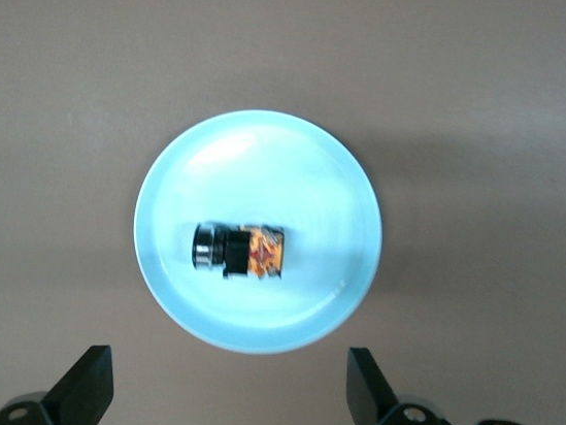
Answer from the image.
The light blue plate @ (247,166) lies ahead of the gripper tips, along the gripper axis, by 14.8 cm.
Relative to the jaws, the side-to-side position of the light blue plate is 0.5 cm to the right.
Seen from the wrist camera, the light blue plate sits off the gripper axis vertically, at 8.9 cm up.
